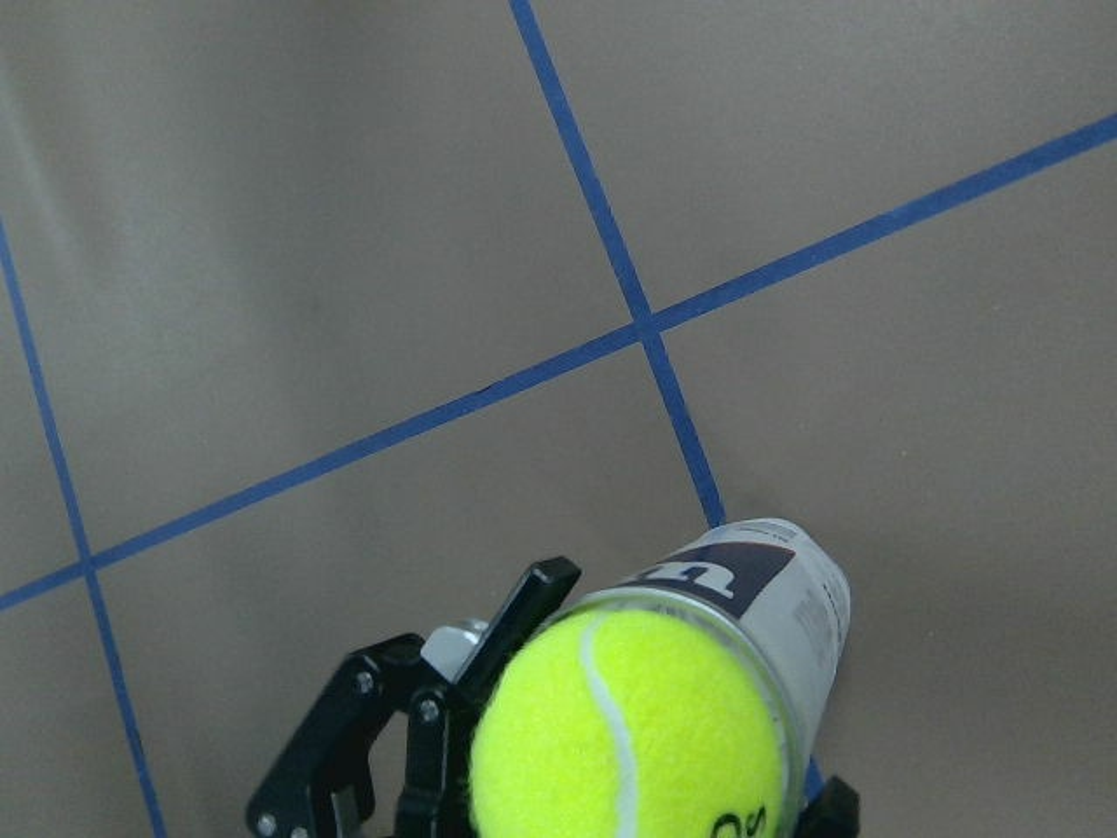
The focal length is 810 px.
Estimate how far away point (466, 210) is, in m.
0.436
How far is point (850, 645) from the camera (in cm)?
36.8
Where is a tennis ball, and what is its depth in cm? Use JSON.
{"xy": [625, 725], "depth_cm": 12.7}
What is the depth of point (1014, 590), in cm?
34.6
